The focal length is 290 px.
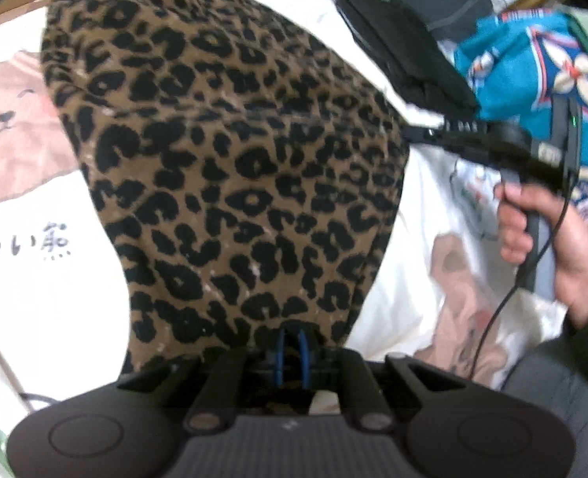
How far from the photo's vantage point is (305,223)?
7.50 inches

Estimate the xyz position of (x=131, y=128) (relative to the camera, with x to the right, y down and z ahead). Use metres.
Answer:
(-0.088, -0.062, 0.131)

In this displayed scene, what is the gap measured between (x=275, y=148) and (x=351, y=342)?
13.7cm

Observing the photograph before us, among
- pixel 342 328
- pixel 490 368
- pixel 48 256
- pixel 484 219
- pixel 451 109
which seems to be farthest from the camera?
pixel 451 109

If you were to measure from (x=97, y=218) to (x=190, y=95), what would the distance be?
10.6 centimetres

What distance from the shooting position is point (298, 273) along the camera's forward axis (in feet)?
0.575

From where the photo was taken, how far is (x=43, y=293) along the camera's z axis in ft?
0.364

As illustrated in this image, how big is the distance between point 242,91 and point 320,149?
3.00 inches

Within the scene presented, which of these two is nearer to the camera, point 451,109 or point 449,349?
point 449,349

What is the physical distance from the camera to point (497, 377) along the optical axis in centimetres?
25.0

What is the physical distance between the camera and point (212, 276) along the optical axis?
15.2cm

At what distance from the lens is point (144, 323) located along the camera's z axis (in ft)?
0.408

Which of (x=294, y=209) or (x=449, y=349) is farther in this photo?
(x=449, y=349)

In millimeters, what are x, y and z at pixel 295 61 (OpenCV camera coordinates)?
(2, -166, 232)

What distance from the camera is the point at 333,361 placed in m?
0.093

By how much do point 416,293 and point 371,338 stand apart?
0.209 ft

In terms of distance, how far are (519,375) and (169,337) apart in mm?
378

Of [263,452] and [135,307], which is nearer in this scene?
[263,452]

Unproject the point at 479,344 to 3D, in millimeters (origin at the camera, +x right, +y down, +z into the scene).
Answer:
(196, 106, 243)

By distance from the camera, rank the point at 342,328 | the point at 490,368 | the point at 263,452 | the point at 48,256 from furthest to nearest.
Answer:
the point at 490,368, the point at 342,328, the point at 48,256, the point at 263,452

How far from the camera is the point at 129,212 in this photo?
138mm

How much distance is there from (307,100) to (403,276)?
0.168m

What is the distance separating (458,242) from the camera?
0.278m
